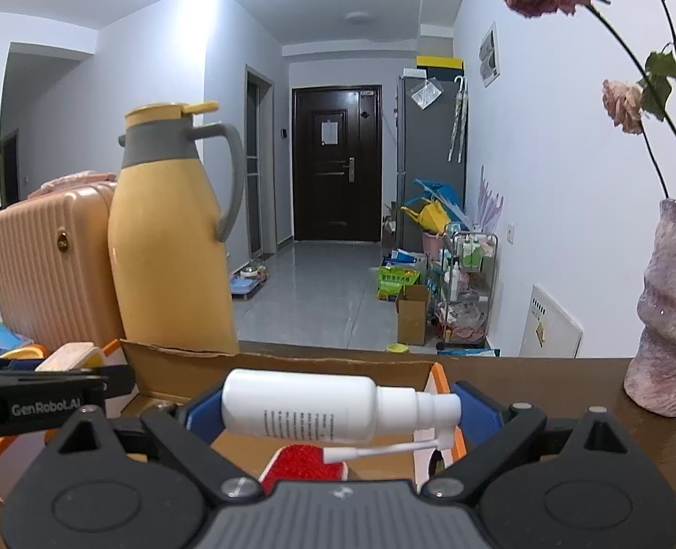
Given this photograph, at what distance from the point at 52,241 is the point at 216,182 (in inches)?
100.59

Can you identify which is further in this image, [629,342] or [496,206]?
[496,206]

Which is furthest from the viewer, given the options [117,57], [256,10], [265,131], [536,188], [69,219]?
[265,131]

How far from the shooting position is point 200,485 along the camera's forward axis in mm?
54

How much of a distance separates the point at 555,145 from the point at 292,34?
364.9 centimetres

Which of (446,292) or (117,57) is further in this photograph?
(117,57)

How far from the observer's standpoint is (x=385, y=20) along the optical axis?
3.04 metres

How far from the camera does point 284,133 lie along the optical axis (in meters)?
4.22

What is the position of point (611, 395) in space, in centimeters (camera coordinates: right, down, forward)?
(32.9, 13.8, 30.8)

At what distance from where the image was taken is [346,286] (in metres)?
3.11

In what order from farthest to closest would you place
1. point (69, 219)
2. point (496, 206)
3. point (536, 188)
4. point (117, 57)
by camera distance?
point (117, 57) → point (496, 206) → point (536, 188) → point (69, 219)

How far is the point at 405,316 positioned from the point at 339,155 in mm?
2988

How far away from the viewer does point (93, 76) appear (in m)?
2.30

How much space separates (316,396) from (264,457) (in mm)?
198

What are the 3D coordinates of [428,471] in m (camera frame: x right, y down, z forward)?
(0.063, 0.137, 0.212)

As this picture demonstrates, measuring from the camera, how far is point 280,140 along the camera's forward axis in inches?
159.67

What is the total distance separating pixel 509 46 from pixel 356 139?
10.052 ft

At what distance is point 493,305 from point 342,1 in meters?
3.05

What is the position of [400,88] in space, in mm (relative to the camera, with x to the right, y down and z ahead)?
(490, -1505, 2514)

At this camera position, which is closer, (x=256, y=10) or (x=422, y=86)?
(x=422, y=86)

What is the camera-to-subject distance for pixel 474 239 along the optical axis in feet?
5.58

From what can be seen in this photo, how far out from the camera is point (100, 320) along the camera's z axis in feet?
1.14

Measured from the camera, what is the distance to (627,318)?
2.006 feet
